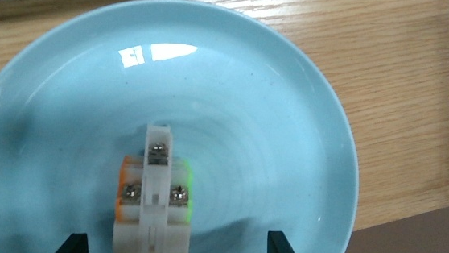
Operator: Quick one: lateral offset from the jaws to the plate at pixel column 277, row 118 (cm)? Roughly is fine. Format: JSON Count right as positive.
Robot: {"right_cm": 5}
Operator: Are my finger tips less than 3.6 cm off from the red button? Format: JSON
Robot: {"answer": false}
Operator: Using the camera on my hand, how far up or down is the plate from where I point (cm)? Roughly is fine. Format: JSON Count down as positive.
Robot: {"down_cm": -6}
